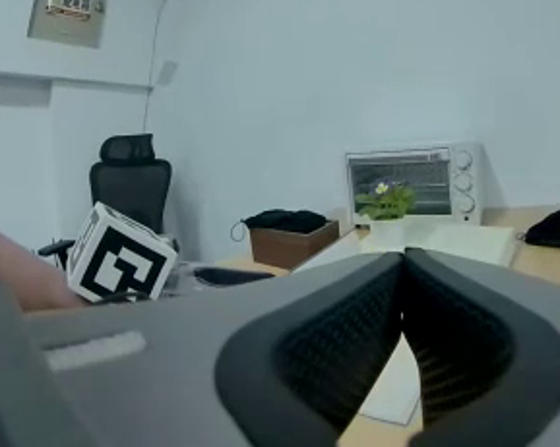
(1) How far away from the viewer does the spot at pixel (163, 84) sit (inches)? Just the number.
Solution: 76.7
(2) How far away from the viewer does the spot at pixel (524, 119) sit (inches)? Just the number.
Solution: 27.1
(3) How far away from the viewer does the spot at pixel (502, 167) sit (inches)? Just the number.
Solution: 31.1
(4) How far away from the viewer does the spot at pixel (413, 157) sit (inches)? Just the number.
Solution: 29.6
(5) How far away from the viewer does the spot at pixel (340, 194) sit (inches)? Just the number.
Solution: 49.7
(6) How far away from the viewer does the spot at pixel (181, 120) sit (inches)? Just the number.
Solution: 76.6
